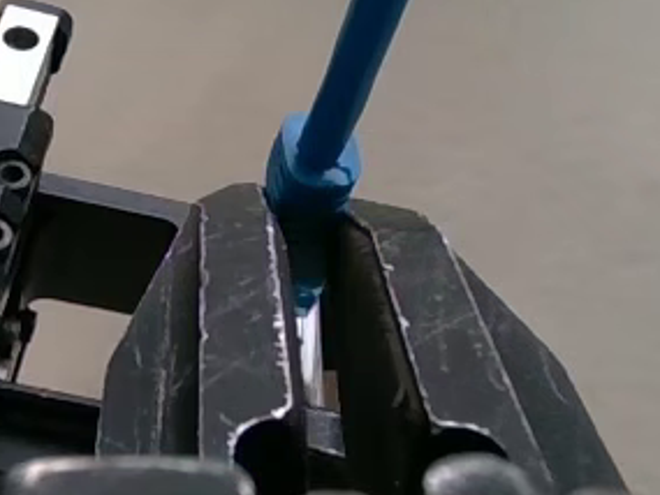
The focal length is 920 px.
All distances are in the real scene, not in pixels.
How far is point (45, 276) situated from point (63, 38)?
0.038 m

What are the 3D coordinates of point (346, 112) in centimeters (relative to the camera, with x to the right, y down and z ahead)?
(0.1, -1.3, 8.5)

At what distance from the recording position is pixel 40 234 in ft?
0.424

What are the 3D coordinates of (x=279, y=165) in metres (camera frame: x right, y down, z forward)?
(-0.006, -0.009, 0.096)

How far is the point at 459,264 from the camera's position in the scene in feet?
0.273

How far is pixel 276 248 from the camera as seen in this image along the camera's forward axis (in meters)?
0.084

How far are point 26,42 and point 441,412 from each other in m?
0.098

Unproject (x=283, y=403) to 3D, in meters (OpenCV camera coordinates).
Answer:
(-0.003, 0.011, 0.065)

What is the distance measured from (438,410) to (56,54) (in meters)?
0.099

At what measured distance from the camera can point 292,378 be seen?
0.067 meters

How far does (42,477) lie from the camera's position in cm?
5.3

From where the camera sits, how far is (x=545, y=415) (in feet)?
0.225

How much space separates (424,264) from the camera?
82 mm

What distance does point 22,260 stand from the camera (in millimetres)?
122

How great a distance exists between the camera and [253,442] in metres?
0.064
